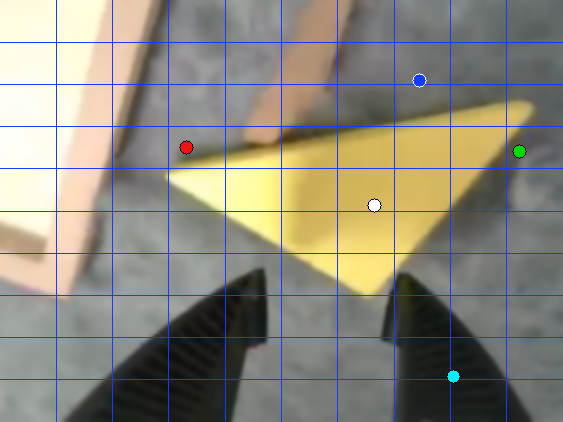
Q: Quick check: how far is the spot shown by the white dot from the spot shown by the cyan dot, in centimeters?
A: 5.1
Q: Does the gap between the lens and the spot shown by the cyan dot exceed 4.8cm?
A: yes
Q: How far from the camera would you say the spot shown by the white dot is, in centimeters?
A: 12.7
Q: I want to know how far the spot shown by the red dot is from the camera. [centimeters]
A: 13.4
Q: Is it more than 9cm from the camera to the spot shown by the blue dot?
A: yes
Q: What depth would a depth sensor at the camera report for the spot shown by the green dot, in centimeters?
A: 12.7
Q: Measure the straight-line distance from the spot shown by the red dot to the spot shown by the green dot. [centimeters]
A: 9.1
